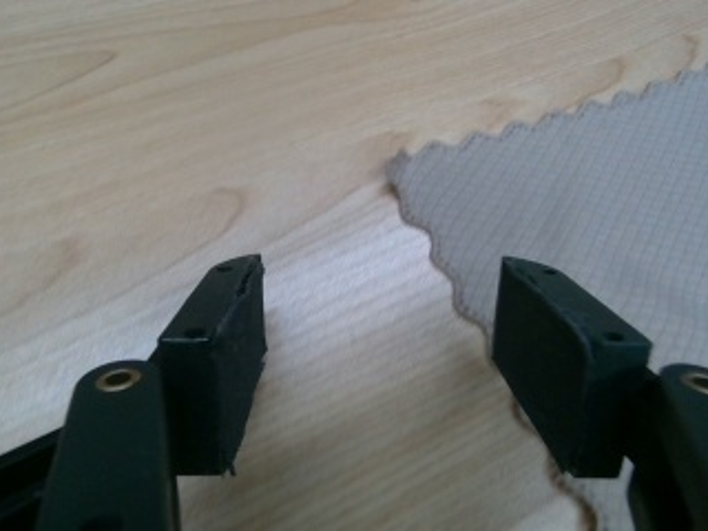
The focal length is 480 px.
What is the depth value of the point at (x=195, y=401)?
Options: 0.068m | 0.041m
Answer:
0.068m
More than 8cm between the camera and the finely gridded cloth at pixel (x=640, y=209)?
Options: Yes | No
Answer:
Yes
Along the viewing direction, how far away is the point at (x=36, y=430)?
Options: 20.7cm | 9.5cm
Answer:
9.5cm
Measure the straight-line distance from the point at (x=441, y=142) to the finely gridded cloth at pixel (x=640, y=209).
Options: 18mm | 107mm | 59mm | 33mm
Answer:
59mm
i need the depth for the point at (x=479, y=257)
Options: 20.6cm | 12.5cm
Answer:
12.5cm
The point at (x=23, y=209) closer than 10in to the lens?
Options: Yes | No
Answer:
Yes
